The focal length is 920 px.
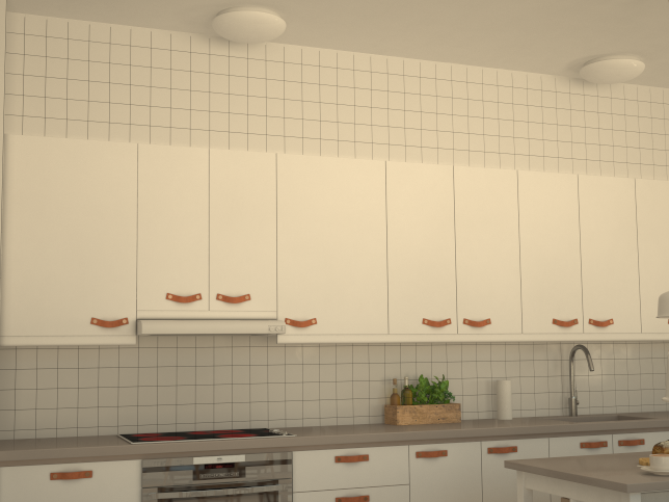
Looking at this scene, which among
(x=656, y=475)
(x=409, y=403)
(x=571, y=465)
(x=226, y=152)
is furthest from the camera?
(x=409, y=403)

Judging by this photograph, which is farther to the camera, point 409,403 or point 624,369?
point 624,369

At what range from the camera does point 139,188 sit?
4402 mm

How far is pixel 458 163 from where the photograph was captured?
5026mm

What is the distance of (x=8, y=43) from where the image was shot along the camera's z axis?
14.0 feet

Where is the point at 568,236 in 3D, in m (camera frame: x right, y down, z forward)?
(1.33, -0.08, 5.21)

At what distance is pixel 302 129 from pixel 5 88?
143 cm

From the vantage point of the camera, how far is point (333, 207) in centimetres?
473

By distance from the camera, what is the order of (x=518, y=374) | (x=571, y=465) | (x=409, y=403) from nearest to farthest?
(x=571, y=465) < (x=409, y=403) < (x=518, y=374)

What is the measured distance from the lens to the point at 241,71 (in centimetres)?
465

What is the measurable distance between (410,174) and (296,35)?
0.93 metres

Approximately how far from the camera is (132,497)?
158 inches

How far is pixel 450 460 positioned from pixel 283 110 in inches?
76.9

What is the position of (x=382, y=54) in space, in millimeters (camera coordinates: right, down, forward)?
(258, -1046, 4927)

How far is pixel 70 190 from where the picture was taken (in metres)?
4.29

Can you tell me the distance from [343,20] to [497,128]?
1.20m

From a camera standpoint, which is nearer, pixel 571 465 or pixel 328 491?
pixel 571 465

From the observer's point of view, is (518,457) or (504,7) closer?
(504,7)

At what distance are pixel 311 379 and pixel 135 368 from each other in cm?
93

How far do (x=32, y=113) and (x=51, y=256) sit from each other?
662 millimetres

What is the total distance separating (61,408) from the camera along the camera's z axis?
4485mm

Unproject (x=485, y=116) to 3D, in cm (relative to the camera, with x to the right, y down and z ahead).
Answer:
(84, -74, 512)

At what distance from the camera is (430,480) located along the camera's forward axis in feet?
14.8
